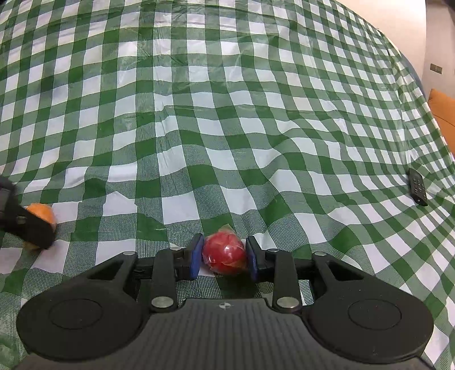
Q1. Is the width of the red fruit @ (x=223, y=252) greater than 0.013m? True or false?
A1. true

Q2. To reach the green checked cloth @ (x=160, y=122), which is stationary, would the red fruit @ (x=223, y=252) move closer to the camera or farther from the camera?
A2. farther

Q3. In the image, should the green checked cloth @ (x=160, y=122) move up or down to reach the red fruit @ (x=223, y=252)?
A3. down

